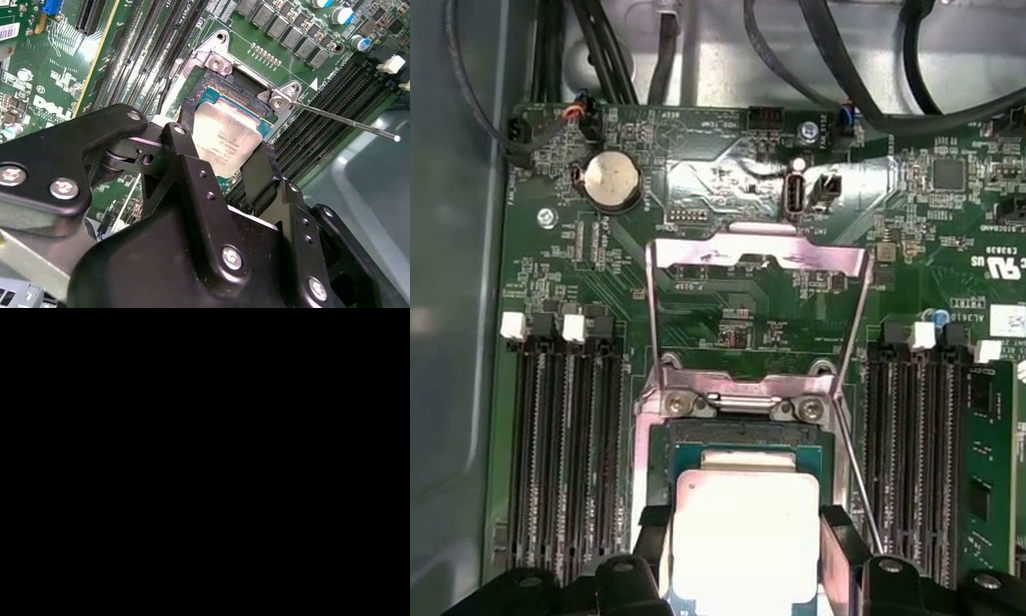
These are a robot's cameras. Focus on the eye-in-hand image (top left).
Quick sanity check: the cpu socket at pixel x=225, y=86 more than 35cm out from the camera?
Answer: no
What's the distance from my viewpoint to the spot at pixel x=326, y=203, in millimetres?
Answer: Maybe 181mm.
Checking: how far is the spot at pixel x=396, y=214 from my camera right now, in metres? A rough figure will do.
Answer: The camera is 0.14m from the spot at pixel x=396, y=214.
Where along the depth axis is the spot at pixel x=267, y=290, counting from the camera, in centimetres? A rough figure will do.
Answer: I'd say 7cm.
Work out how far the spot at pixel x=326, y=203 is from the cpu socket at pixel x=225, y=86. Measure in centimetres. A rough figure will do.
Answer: I get 11cm.
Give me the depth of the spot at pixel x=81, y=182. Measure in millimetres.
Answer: Looks like 66mm.
